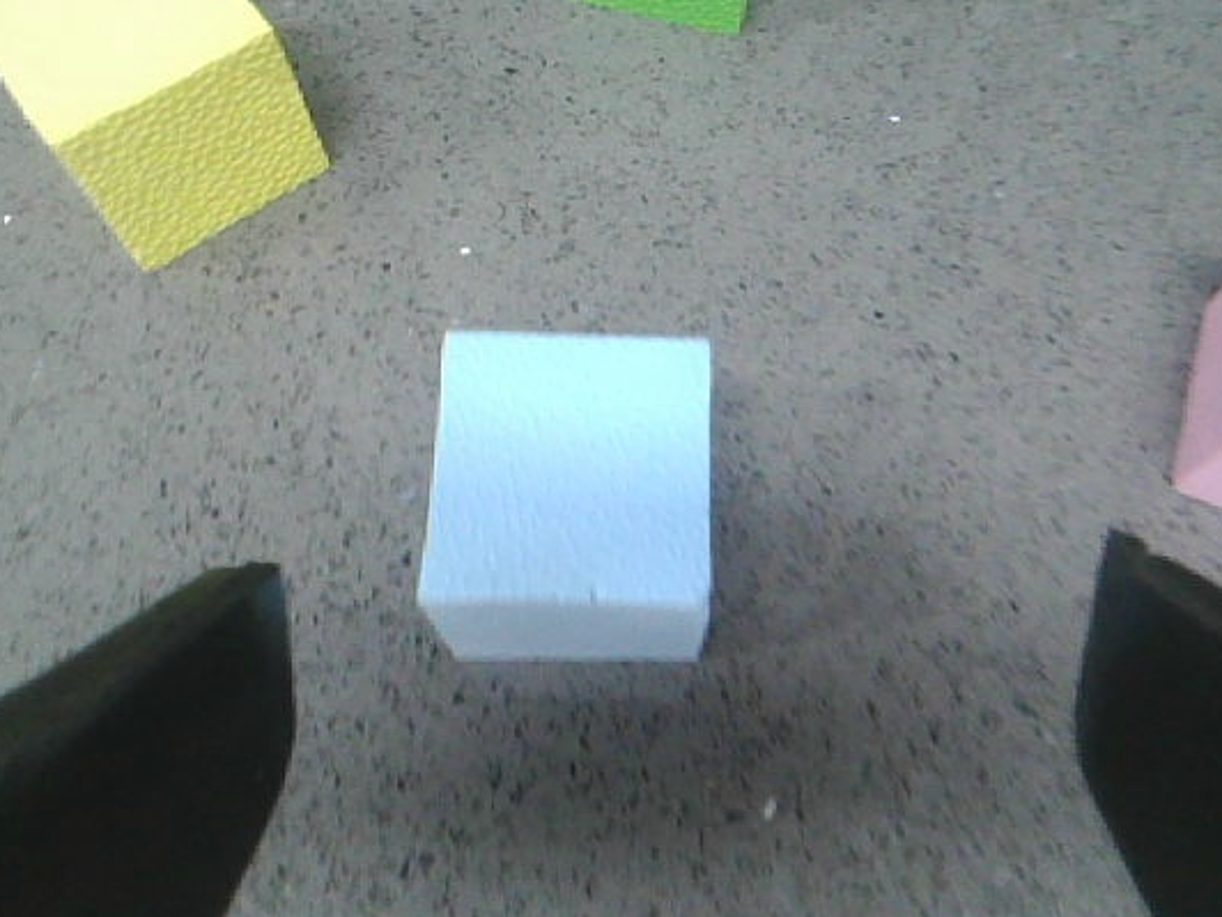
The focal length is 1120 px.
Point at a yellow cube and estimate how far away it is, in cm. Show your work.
Position in the image: (129, 49)
Endpoints: (47, 139), (248, 1)
Apparent size = sqrt((248 - 47)**2 + (139 - 1)**2) = 244 px
Real size ~ 5.8 cm
Depth = focal length * real size / apparent size = 1120 * 5.8 / 244 = 26.6 cm
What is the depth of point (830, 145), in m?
0.349
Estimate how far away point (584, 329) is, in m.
0.318
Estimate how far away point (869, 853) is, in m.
0.263
